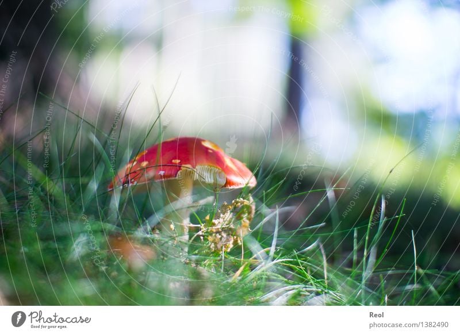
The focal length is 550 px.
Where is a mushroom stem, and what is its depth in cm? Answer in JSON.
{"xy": [178, 211], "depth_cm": 43.5}
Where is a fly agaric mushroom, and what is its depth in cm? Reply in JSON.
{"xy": [184, 175], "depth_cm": 42.4}
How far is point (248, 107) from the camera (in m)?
0.47
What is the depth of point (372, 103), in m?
0.51
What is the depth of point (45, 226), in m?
0.39
